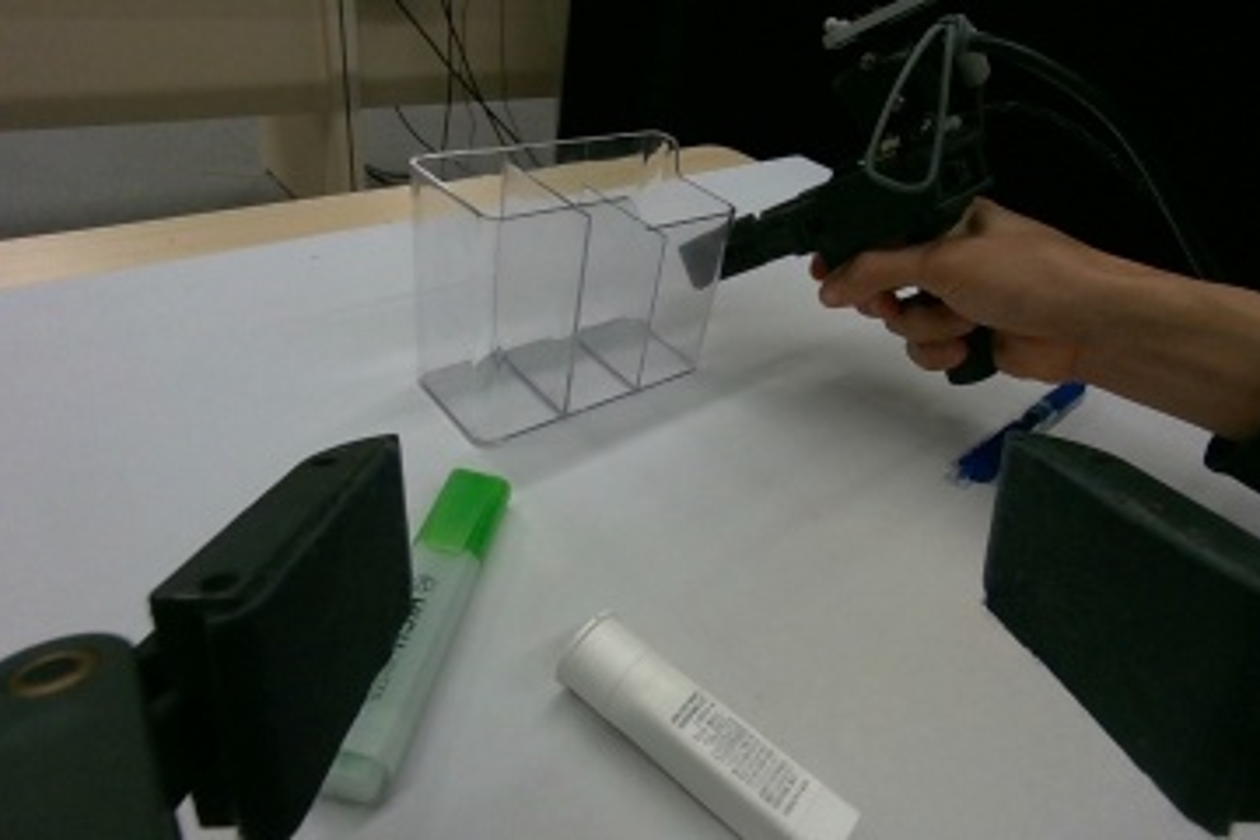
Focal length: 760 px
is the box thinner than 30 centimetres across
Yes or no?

yes

